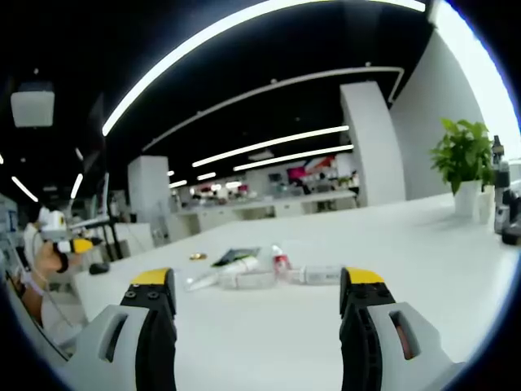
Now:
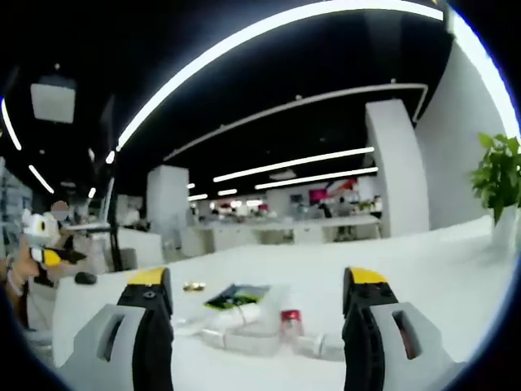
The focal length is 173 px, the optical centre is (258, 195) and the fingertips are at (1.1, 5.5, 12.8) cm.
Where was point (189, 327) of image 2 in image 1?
[205, 279]
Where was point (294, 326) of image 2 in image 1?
[283, 264]
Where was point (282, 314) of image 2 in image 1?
[274, 259]
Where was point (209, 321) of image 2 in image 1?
[220, 272]
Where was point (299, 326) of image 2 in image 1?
[287, 263]
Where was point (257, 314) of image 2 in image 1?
[256, 263]
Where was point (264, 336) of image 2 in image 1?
[264, 272]
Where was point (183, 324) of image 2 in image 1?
[199, 278]
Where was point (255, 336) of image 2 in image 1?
[258, 273]
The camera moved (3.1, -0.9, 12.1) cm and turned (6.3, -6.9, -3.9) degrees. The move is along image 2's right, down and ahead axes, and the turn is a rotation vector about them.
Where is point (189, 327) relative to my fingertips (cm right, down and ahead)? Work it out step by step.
Match in image 1: (205, 279)
Lens distortion: too large to triangulate
Depth ≈ 22.7 cm
Right of the camera ≈ -12.5 cm
Down from the camera ≈ 24.0 cm
From the fingertips = (right, down, depth) - fingertips = (-12.5, 24.0, 22.7) - (1.1, 5.5, 12.8) = (-13.6, 18.5, 9.9) cm
If I closed now, would that point be between the fingertips? no
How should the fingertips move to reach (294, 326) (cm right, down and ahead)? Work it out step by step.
Match in image 1: (283, 264)
Lens distortion: too large to triangulate
Depth ≈ 21.2 cm
Right of the camera ≈ 5.7 cm
Down from the camera ≈ 20.9 cm
From the fingertips = (right, down, depth) - fingertips = (5.7, 20.9, 21.2) - (1.1, 5.5, 12.8) = (4.6, 15.4, 8.4) cm
If I closed now, would that point be between the fingertips? no
